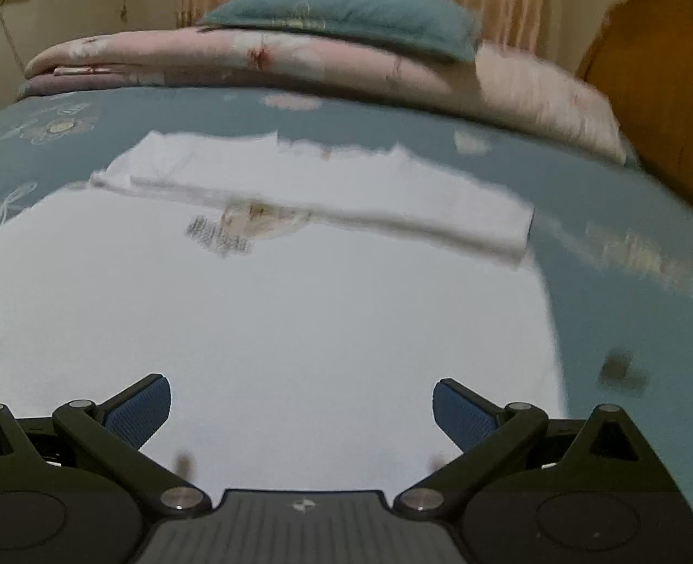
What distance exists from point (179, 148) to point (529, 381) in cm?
45.7

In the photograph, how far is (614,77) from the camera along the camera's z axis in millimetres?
1028

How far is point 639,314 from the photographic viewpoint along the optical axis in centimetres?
28.2

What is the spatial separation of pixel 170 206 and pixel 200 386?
218mm

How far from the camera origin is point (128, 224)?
1.023 ft

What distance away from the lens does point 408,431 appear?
0.593ft

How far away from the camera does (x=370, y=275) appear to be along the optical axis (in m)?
0.280

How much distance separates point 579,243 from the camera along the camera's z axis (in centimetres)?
38.3

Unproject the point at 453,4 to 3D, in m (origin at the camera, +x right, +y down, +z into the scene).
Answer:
(0.290, -0.695, 0.834)

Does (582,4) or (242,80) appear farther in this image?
(582,4)

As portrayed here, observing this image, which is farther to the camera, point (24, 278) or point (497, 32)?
point (497, 32)

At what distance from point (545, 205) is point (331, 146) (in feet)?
0.969

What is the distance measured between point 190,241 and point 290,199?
105mm

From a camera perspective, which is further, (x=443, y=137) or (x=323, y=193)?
(x=443, y=137)

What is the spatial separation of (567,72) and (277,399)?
8.460ft

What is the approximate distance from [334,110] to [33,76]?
1213mm

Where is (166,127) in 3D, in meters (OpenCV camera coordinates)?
(-0.285, -0.252, 0.580)

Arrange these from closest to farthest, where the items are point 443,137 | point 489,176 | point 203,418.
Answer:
1. point 203,418
2. point 489,176
3. point 443,137

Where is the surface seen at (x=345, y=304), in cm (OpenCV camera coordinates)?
(0.0, 1.4, 25.1)

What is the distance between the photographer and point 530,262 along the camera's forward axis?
1.026 feet

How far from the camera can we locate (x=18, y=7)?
1.154 meters

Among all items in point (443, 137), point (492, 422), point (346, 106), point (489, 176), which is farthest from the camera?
point (346, 106)

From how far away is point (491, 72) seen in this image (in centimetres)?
80.8
